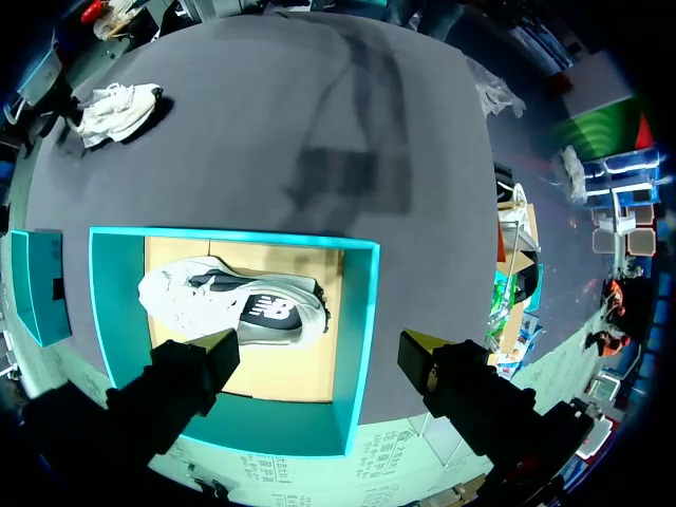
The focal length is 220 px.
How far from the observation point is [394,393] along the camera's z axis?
36.8 cm

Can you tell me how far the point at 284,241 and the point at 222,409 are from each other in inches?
12.62

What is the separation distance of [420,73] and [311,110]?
0.939ft

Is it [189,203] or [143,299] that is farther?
[189,203]

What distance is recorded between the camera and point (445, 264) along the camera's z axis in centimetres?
36.8

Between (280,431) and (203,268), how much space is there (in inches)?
10.70

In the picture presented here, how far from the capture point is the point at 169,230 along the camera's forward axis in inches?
7.20

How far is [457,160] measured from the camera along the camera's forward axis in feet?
1.198

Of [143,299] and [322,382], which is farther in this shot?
[322,382]

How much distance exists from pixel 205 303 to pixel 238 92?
0.370 metres

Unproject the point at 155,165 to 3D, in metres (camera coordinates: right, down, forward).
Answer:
(-0.326, -0.164, 0.302)

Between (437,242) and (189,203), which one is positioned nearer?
(189,203)

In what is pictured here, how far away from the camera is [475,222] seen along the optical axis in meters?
0.374

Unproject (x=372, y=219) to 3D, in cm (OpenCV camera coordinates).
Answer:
(6.9, -5.3, 34.9)

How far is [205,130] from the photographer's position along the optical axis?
0.311m

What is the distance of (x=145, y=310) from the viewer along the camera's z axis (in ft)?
0.980

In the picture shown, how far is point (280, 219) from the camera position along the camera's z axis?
1.092ft

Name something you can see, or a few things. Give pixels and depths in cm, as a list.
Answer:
- shoebox [361,318]: 22.8 cm
